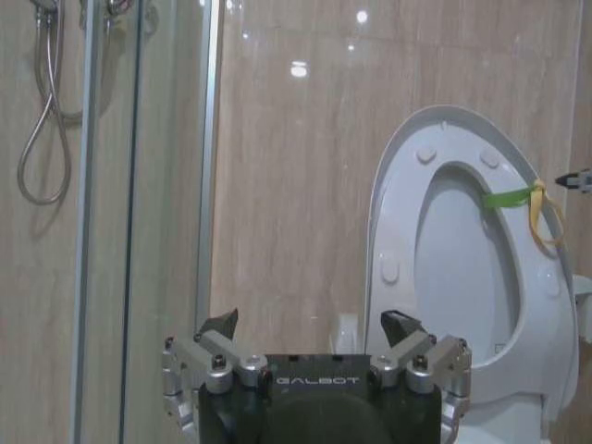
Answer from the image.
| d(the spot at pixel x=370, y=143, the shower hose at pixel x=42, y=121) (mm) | 964 |
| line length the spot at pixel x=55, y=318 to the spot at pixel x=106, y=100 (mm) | 704 |
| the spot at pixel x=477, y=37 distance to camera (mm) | 900 |
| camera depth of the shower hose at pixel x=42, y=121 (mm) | 877 |
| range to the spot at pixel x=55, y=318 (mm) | 891 |
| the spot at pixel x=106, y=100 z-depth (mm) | 456 |
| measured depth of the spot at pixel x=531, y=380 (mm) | 537 |
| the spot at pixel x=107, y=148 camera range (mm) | 446 |
